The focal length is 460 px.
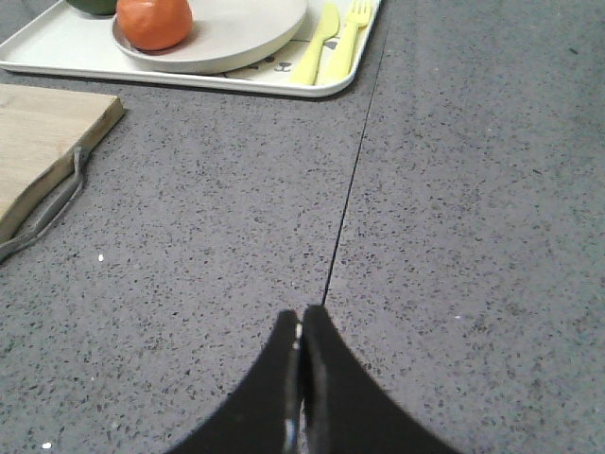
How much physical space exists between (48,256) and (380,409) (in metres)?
0.30

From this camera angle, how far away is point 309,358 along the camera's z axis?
0.09 meters

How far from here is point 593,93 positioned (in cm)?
38.0

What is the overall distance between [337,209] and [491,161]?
11.8 centimetres

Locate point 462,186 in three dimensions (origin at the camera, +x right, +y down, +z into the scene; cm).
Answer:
(11.2, -2.0, 32.1)

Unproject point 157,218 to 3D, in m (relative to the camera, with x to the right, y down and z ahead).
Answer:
(-0.099, 0.002, 0.326)

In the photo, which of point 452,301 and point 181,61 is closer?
point 452,301

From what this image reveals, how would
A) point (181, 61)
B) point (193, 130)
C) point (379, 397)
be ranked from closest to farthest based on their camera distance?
point (379, 397), point (193, 130), point (181, 61)

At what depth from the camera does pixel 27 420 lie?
23.9 cm

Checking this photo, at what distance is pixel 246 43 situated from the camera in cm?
48.1

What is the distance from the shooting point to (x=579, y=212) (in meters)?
0.30

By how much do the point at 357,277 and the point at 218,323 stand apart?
86mm

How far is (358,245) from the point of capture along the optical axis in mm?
295

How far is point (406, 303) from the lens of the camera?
264 mm

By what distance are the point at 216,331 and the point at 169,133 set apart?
195 millimetres

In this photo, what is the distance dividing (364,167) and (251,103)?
0.429 ft

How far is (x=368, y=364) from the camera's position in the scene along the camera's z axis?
9.54 inches

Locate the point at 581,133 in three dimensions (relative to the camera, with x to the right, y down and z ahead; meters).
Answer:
(0.209, -0.061, 0.348)

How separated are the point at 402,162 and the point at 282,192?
0.301ft

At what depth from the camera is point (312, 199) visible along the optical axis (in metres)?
0.33

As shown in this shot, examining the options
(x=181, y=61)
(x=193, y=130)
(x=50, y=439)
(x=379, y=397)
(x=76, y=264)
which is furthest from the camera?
(x=181, y=61)

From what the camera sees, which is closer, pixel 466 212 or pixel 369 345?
pixel 369 345

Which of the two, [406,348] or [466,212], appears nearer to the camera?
[406,348]
